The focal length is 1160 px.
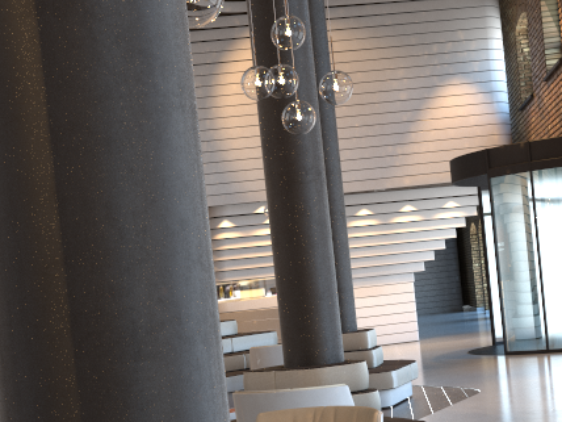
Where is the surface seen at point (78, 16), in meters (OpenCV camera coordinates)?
(-0.30, -0.28, 1.72)

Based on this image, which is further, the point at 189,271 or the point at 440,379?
the point at 440,379

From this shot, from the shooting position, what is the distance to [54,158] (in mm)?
1700

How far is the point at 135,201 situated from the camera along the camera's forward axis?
1.72 metres

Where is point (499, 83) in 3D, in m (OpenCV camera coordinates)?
(3.68, -2.12, 20.23)

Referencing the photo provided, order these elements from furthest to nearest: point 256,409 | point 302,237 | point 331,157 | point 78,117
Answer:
point 331,157
point 302,237
point 256,409
point 78,117

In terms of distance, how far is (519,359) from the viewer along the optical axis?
1476 cm

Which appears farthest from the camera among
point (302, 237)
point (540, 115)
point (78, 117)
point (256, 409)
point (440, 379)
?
point (540, 115)

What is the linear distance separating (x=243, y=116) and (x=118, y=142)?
17867mm

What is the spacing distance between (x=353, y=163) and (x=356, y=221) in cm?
130

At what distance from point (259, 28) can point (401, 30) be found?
13135mm

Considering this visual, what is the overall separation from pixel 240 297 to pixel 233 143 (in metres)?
2.83

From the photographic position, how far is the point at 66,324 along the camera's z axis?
1686mm

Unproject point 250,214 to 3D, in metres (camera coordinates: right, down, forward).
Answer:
(-0.53, 0.08, 19.84)

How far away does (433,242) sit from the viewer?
2134 cm

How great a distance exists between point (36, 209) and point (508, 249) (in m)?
14.4

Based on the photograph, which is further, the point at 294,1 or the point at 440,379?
the point at 440,379

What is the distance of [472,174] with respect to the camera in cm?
1618

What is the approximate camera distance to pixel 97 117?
1711mm

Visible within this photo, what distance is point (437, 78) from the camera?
20023 mm

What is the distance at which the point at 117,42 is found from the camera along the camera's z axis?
1735 millimetres

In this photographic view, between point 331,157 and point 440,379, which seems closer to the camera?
point 331,157

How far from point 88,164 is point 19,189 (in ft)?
0.37
